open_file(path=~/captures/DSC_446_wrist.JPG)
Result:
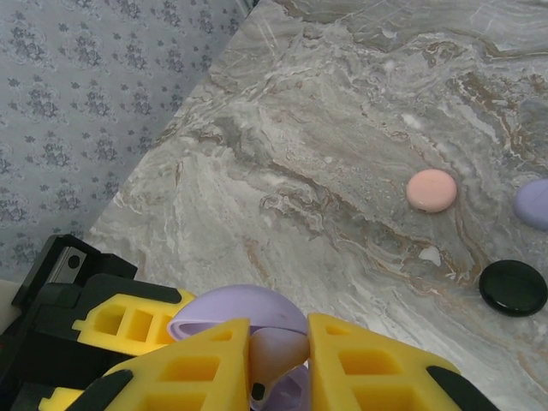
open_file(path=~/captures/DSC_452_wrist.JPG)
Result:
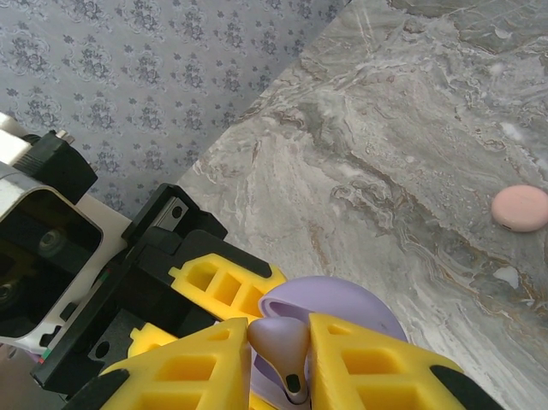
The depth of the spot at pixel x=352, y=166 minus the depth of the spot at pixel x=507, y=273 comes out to 15.5 cm.
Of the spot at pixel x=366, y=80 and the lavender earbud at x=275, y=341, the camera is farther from the spot at pixel x=366, y=80.
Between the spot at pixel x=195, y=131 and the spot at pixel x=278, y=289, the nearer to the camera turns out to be the spot at pixel x=278, y=289.
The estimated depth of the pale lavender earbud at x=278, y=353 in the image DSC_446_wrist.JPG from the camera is 8.9 cm.
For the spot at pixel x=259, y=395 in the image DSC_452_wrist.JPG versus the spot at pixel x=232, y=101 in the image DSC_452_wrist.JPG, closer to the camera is the spot at pixel x=259, y=395 in the image DSC_452_wrist.JPG.
